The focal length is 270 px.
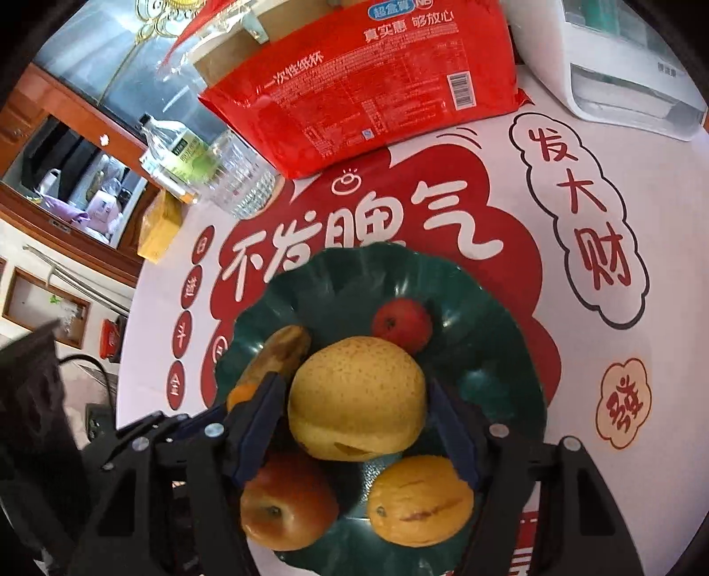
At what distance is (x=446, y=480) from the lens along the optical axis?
96 mm

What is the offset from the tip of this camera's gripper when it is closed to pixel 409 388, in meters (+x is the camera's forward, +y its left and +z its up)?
(-0.025, -0.021, 0.003)

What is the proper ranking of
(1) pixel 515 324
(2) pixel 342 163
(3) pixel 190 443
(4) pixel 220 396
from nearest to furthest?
(3) pixel 190 443 → (1) pixel 515 324 → (4) pixel 220 396 → (2) pixel 342 163

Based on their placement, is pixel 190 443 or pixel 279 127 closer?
pixel 190 443

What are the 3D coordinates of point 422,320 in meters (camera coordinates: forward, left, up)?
(0.143, -0.036, -0.008)

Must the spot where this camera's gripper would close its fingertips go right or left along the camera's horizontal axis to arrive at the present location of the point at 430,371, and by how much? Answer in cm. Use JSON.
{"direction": "right", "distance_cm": 4.2}

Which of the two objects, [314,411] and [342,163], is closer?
[314,411]

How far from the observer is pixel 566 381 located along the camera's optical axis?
0.120m

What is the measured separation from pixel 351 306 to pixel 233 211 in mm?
225

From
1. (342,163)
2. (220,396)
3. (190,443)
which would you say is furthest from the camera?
(342,163)

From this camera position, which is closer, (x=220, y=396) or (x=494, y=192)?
(x=494, y=192)

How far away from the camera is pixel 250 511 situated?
0.377 ft

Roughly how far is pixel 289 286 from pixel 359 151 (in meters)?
0.155

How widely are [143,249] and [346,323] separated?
1.519 feet

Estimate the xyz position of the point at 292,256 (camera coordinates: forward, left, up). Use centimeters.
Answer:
(24.6, 5.9, 4.5)

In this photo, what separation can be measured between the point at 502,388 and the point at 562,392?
4.6 cm

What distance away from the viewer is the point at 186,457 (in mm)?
63

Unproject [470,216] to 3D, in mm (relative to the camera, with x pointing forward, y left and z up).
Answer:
(180, -85, 65)

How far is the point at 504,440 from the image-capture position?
68 mm

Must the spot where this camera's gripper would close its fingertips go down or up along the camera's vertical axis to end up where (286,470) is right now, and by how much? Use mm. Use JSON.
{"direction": "down", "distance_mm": 58}

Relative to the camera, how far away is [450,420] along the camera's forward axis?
0.087 meters

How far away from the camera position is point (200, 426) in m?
0.128

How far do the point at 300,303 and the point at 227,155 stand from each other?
11.43 inches

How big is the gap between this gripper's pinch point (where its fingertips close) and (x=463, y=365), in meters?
0.060

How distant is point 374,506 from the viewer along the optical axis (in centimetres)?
10.6

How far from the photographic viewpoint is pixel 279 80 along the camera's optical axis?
0.510ft

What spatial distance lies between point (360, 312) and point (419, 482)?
0.371ft
